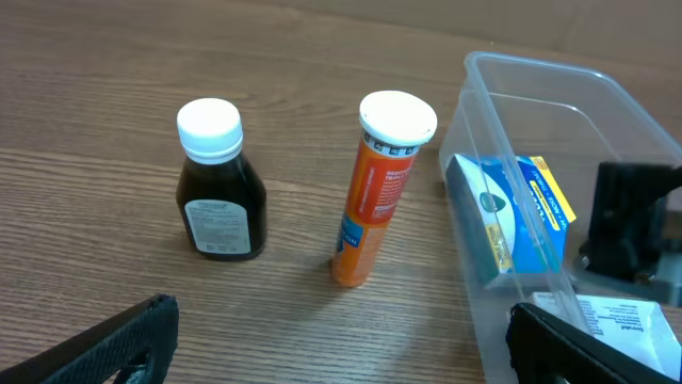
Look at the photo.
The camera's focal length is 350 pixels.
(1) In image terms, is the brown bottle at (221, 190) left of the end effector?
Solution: yes
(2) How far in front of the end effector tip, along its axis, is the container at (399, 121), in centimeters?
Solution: 7.1 cm forward.
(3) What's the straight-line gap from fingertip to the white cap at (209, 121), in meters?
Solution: Looks like 0.116 m.
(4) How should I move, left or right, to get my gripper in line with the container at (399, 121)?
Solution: Right, as far as I can tell.
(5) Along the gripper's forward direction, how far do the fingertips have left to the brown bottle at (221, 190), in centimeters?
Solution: Still 9.7 cm.
